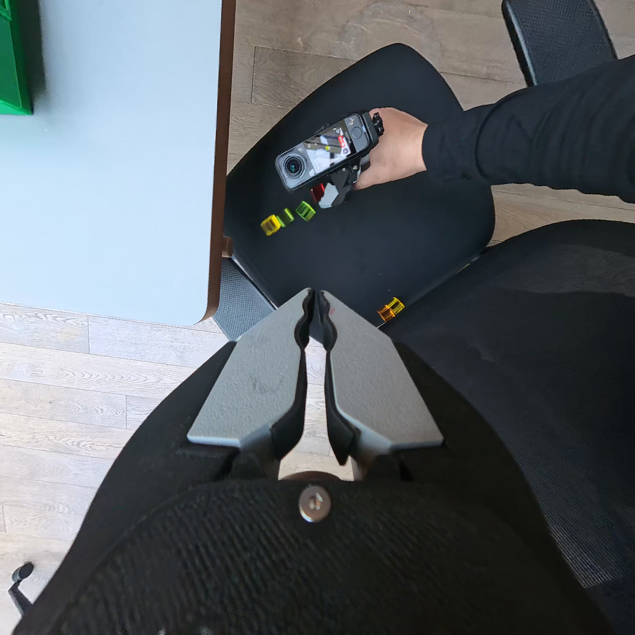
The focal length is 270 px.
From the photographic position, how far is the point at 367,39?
34.11 inches

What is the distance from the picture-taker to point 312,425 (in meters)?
1.161

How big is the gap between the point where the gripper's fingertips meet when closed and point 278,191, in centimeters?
45.8

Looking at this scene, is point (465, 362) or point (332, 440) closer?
point (332, 440)

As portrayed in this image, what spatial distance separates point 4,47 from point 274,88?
901 mm

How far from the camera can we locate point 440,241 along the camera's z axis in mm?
568

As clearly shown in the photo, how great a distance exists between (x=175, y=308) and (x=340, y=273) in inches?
14.65

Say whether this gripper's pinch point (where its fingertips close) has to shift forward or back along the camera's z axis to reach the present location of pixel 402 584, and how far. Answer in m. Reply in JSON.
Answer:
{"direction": "back", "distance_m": 0.111}

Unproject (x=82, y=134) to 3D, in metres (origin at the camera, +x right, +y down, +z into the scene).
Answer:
(-0.216, -0.168, 0.245)

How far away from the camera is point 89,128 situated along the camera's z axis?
24.4 cm

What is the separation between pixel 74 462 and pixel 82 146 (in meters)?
1.556

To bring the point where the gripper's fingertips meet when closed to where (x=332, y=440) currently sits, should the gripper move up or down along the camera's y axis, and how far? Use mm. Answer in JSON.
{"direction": "down", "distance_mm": 50}

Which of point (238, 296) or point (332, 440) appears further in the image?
point (238, 296)

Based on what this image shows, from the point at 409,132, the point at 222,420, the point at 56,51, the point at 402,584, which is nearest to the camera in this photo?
the point at 402,584

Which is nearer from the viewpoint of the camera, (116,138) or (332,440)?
(332,440)

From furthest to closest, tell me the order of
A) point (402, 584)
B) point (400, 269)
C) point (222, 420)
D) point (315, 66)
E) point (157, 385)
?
point (157, 385), point (315, 66), point (400, 269), point (222, 420), point (402, 584)

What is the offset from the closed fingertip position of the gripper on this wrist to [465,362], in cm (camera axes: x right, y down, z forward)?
(18.7, 7.2, 18.5)

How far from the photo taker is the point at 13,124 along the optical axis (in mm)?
245

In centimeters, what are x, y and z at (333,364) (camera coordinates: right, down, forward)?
(0.5, 1.5, 8.6)

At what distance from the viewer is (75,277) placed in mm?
271

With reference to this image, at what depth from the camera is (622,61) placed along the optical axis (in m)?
0.222

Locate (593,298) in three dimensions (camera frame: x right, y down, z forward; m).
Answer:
(0.319, -0.022, 0.307)

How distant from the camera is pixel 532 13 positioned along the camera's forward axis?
0.313m

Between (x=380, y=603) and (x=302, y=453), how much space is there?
1.288 m

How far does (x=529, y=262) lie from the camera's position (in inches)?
15.81

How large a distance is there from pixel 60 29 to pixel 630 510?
587 millimetres

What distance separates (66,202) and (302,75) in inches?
37.85
